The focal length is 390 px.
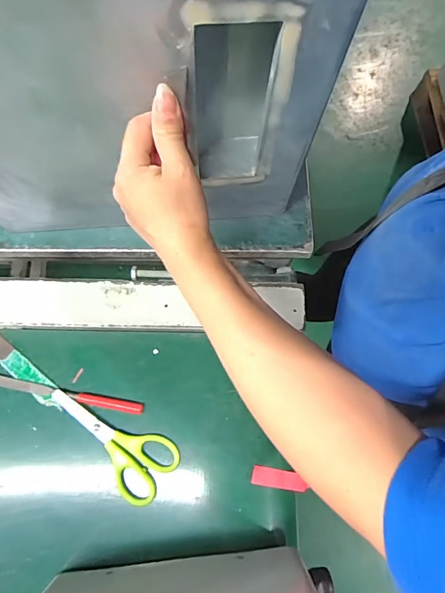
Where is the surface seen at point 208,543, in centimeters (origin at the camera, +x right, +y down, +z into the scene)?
(-1.2, 21.7, 34.3)

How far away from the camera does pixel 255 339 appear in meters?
0.220

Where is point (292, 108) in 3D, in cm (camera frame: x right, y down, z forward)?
(5.0, -13.5, 28.0)

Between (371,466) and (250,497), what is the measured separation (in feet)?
0.664

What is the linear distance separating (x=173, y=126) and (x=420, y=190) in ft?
0.758

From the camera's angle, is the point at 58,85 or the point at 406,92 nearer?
the point at 58,85

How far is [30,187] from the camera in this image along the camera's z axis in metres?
0.344

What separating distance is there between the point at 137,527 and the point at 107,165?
1.024 feet

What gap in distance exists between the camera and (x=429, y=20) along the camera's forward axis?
1.500 metres

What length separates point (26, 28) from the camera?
20.6 centimetres

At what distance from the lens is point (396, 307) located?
319 mm

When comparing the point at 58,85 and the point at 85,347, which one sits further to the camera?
the point at 85,347

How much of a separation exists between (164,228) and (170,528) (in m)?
0.266

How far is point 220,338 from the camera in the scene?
239 mm

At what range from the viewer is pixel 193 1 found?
200mm

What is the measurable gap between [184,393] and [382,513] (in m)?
0.229

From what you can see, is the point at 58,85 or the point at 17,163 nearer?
the point at 58,85

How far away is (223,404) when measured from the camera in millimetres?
378

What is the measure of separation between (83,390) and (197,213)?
0.221 m

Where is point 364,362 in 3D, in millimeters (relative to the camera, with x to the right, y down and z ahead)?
(135, 63, 372)

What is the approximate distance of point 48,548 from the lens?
1.121 ft

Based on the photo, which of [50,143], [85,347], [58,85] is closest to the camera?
[58,85]

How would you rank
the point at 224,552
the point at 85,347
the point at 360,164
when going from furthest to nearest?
the point at 360,164 > the point at 85,347 > the point at 224,552
